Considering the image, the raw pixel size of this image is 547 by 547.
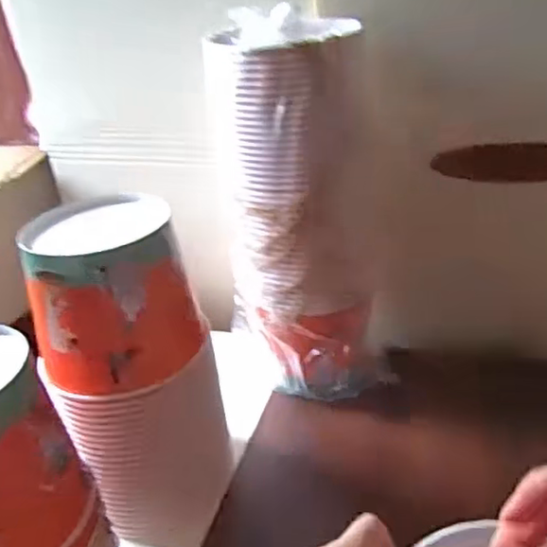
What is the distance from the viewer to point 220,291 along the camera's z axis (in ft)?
3.510

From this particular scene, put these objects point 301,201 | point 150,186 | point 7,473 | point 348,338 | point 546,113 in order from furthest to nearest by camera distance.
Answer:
point 150,186, point 546,113, point 348,338, point 301,201, point 7,473

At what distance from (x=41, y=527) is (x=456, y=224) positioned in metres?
0.685

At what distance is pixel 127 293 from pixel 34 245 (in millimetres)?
93

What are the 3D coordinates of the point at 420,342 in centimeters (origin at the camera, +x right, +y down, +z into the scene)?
(22.4, 10.4, 92.6)

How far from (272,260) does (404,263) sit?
0.318 m

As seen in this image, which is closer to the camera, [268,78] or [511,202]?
[268,78]

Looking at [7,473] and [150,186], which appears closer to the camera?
[7,473]

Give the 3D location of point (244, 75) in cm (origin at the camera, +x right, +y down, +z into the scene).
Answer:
(-2.8, -19.4, 59.0)

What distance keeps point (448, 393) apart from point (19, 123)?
2.997 ft

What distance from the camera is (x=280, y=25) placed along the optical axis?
2.018 ft

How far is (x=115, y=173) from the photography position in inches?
39.61

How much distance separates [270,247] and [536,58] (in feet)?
1.613

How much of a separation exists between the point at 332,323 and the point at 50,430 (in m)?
0.368

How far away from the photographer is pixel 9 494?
0.420 meters

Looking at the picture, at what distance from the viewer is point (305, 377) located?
0.749m

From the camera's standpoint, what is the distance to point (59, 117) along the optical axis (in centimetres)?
97.2

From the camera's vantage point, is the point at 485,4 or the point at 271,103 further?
the point at 485,4

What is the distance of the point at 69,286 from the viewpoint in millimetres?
519

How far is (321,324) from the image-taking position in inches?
28.41

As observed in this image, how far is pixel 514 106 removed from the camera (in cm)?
88.2

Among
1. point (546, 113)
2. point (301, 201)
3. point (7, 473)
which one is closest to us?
point (7, 473)

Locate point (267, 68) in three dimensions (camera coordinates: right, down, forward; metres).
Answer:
(-0.006, -0.196, 0.578)
